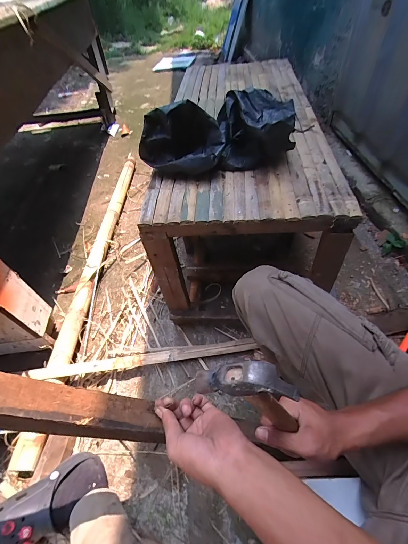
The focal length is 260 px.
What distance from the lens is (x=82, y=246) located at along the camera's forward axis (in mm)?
1172

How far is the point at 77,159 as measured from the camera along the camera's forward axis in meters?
1.766

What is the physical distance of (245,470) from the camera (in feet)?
0.880

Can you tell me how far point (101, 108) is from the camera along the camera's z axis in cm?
184.0

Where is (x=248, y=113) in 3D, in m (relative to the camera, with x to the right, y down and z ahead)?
(0.097, -0.348, 0.577)

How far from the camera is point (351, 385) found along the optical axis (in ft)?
1.273

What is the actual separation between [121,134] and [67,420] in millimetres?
1955

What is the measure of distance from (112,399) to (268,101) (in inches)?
24.81

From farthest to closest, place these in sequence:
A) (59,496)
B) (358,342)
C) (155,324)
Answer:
(155,324), (59,496), (358,342)

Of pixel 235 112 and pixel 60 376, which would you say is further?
pixel 60 376

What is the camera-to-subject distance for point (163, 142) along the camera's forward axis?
24.33 inches

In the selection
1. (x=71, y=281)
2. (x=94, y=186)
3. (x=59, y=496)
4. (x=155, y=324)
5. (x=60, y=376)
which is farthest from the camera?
(x=94, y=186)

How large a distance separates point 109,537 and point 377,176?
146.4 cm

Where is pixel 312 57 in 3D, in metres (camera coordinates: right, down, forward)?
(0.592, -1.167, 1.433)

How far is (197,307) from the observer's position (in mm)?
842

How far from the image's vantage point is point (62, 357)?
0.804 meters

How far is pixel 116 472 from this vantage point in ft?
2.167

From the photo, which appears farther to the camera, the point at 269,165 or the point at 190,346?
the point at 190,346

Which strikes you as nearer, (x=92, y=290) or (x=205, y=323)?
(x=205, y=323)

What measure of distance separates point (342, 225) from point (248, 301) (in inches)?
10.30

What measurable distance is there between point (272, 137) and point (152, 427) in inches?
23.39

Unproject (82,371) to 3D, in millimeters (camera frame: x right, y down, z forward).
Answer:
(-350, 286, 760)

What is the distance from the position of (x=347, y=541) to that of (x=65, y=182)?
1.831 metres
